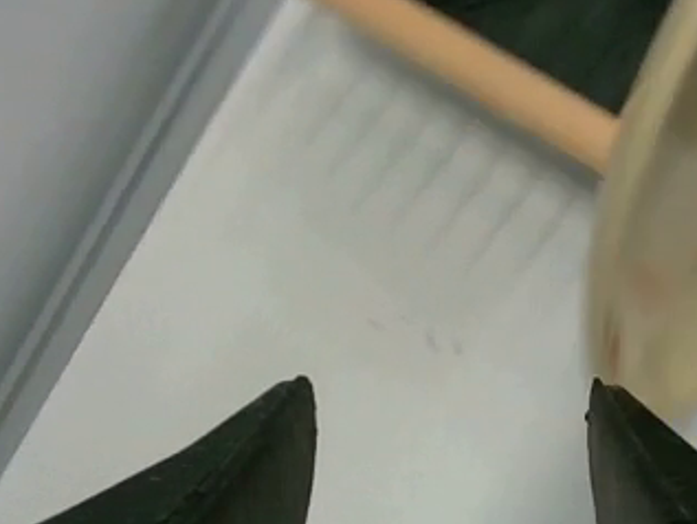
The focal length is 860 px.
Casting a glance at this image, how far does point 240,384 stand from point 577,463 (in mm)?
224

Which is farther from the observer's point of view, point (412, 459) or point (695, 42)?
point (412, 459)

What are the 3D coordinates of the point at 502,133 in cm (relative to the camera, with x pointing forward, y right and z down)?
(52.1, 9.4, -7.8)

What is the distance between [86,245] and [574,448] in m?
0.38

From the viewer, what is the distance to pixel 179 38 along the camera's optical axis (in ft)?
2.09

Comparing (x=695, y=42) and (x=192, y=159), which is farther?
(x=192, y=159)

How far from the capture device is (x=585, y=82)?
48.3 cm

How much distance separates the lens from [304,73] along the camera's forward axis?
581 mm

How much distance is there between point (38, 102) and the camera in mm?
594

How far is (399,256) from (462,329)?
0.203 feet

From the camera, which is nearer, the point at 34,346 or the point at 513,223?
the point at 513,223

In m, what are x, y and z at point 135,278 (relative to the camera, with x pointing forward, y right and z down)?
(0.621, -0.143, 0.012)

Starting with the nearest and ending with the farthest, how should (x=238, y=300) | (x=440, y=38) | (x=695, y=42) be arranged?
(x=695, y=42), (x=440, y=38), (x=238, y=300)

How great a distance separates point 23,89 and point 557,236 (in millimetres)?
346

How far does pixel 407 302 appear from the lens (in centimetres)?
53.6

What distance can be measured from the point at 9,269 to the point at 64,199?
0.06 m

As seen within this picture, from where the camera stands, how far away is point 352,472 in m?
0.54

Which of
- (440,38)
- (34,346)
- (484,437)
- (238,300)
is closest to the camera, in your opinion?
(440,38)

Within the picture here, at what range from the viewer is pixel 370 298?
1.794ft

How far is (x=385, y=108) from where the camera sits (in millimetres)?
554

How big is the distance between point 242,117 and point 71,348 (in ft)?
0.67

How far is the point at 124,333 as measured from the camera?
62.1cm

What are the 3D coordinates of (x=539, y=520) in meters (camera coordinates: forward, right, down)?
(0.489, 0.112, 0.151)
